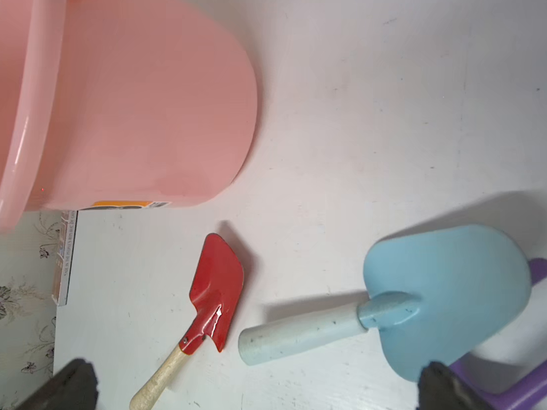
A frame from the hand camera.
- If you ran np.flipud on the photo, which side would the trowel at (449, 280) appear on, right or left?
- right
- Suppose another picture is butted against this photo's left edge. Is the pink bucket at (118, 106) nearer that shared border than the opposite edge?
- yes
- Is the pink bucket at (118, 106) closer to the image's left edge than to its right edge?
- yes
